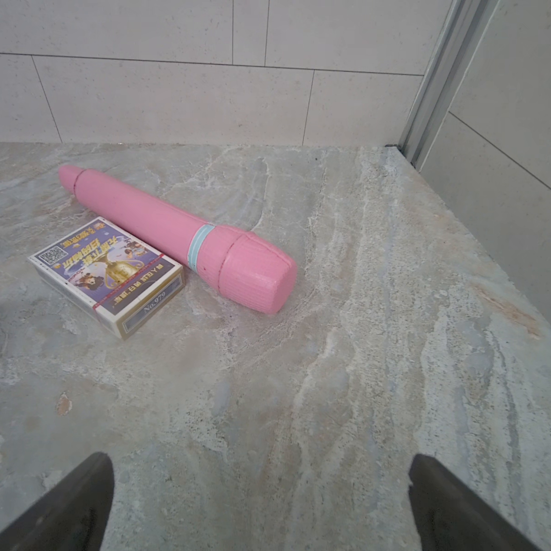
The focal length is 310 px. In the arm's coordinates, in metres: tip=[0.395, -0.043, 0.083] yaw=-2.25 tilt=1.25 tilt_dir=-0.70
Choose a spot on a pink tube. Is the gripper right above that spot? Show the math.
Pink tube: pixel (176, 233)
Spot straight below the gripper: (253, 520)
Error right in the picture ≈ -0.060 m
Error up in the picture ≈ 0.151 m
Picture right, in the arm's axes = (cos(yaw), sin(yaw)) = (cos(-2.25), sin(-2.25)) = (-0.628, -0.778)
Picture up, in the arm's axes = (-sin(yaw), cos(yaw)) = (0.778, -0.628)
Move = error right * picture right + error up * picture up = -0.060 * (-0.628, -0.778) + 0.151 * (0.778, -0.628) = (0.155, -0.048) m
Goal = tip + move = (0.395, -0.043) + (0.155, -0.048) = (0.550, -0.091) m
Length of the move = sqrt(0.155^2 + (-0.048)^2) = 0.162 m
Lined up (within 0.02 m)? 0.162 >= 0.02, so no
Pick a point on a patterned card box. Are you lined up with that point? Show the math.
Patterned card box: pixel (109, 273)
Spot straight below the gripper: (253, 520)
Error right in the picture ≈ -0.101 m
Error up in the picture ≈ 0.123 m
Picture right, in the arm's axes = (cos(yaw), sin(yaw)) = (cos(-2.25), sin(-2.25)) = (-0.628, -0.778)
Picture up, in the arm's axes = (-sin(yaw), cos(yaw)) = (0.778, -0.628)
Move = error right * picture right + error up * picture up = -0.101 * (-0.628, -0.778) + 0.123 * (0.778, -0.628) = (0.159, 0.001) m
Goal = tip + move = (0.395, -0.043) + (0.159, 0.001) = (0.554, -0.042) m
Length of the move = sqrt(0.159^2 + 0.001^2) = 0.159 m
Lined up (within 0.02 m)? 0.159 >= 0.02, so no
